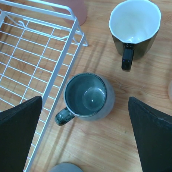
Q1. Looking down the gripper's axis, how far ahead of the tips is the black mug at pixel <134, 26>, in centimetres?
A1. ~20.3 centimetres

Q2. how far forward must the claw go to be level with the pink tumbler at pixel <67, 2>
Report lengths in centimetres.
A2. ~23.5 centimetres

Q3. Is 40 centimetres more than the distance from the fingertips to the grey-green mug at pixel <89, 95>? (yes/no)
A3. yes

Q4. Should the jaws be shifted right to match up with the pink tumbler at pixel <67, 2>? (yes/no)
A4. no

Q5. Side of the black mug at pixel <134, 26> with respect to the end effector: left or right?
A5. right

